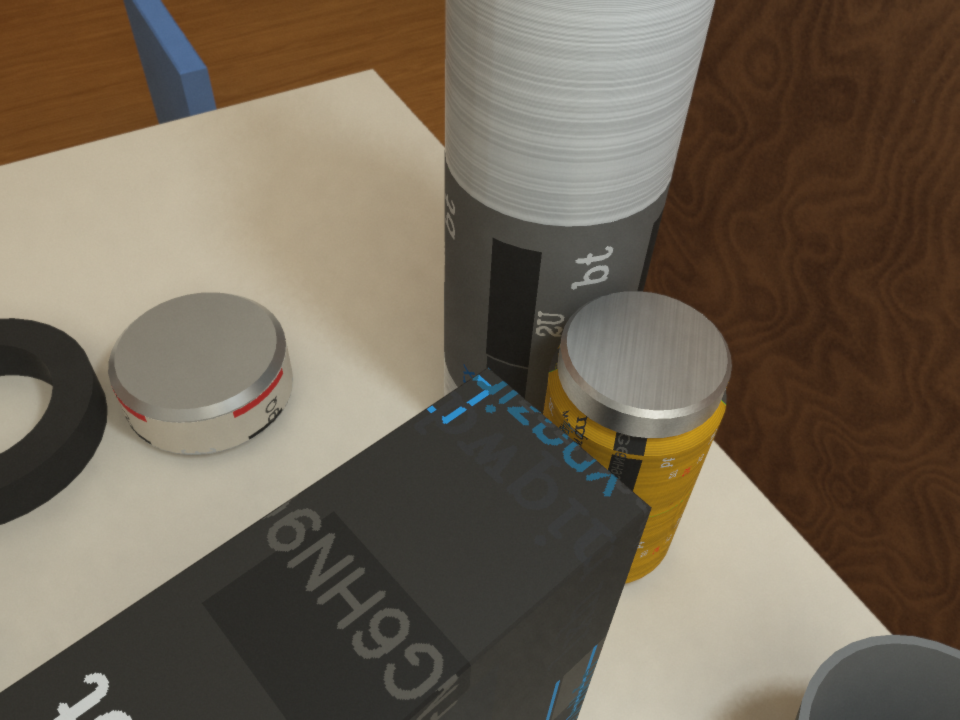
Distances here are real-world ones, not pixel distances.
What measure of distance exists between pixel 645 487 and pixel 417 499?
0.413 ft

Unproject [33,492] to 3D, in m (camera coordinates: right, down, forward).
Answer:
(-0.203, 0.060, 0.386)

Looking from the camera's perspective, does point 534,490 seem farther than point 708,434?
No

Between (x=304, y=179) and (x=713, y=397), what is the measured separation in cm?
36.1

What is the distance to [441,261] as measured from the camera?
51.4 cm

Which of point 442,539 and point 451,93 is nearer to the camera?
point 442,539

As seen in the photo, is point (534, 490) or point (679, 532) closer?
point (534, 490)

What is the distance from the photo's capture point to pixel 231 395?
0.396 meters

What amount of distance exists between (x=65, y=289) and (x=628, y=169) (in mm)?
353

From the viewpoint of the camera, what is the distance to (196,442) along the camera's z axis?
0.403 m

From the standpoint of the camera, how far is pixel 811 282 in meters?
0.673

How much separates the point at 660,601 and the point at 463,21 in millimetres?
253

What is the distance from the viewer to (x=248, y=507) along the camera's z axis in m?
0.397

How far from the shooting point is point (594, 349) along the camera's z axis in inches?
11.88

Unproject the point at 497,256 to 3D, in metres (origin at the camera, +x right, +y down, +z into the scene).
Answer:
(0.007, -0.039, 0.318)

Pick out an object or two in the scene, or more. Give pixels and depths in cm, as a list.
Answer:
- can [202, 373]: 40.4 cm

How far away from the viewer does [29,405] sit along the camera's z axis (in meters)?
0.432

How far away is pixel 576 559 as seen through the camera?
0.666 feet
